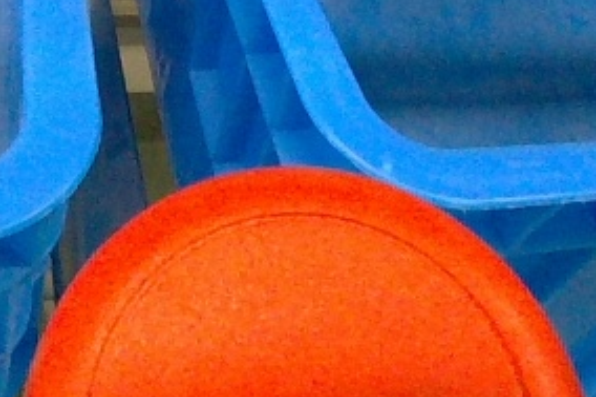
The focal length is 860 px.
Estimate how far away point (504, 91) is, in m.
0.450
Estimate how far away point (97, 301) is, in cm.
6.1
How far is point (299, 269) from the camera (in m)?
0.068
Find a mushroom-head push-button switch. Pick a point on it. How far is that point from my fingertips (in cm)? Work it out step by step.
Where the fingertips would meet: at (256, 266), depth ≈ 10.0 cm
Mushroom-head push-button switch: at (307, 377), depth ≈ 6.6 cm
Forward = object depth − fingertip depth = 6.6 − 10.0 = -3.4 cm
Right of the fingertips ≈ 0.1 cm
Down from the fingertips ≈ 0.1 cm
Distance = √(forward² + right² + down²) = √((-3.4)² + 0.1² + 0.1²) = 3.4 cm
